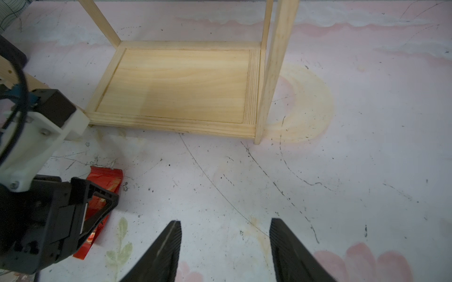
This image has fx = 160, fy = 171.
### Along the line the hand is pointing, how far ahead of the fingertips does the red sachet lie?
Roughly 119 mm ahead of the tips.

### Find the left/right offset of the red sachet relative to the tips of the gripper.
172 mm left, roughly.

